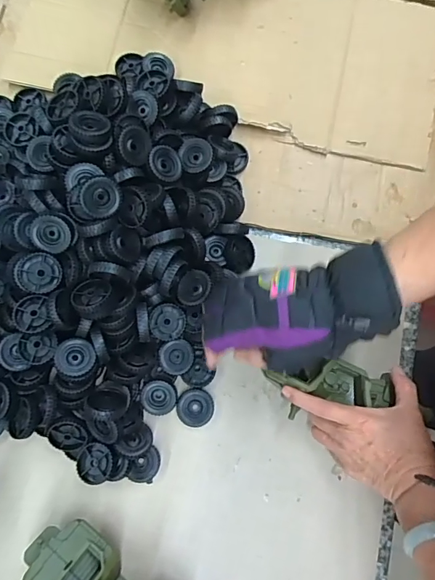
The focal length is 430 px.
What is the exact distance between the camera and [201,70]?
0.597 m

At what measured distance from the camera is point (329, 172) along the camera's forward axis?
22.72 inches

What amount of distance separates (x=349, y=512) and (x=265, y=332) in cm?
28.5

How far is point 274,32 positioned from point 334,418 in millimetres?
535

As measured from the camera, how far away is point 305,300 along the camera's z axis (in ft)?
1.258

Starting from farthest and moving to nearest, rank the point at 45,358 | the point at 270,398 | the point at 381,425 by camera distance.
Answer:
1. the point at 270,398
2. the point at 45,358
3. the point at 381,425

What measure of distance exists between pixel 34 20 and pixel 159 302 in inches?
18.14

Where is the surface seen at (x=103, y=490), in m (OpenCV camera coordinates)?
(-0.133, 0.234, 0.500)

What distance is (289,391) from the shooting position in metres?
0.463

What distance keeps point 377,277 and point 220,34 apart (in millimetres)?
455

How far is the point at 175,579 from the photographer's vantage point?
0.487 metres

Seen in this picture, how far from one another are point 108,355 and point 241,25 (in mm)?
502

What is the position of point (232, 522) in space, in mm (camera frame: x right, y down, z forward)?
(18, 271, 498)

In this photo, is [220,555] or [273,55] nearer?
[220,555]

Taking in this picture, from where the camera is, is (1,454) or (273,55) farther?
(273,55)

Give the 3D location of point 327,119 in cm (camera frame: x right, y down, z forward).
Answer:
(15.0, -23.4, 58.6)

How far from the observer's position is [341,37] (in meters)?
0.619

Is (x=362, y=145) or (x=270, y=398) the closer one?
(x=270, y=398)

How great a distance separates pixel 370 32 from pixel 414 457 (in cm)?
57.5

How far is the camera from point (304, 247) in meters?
0.560

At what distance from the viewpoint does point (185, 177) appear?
518 millimetres

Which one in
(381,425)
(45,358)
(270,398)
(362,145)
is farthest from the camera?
(362,145)

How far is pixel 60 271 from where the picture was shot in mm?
478
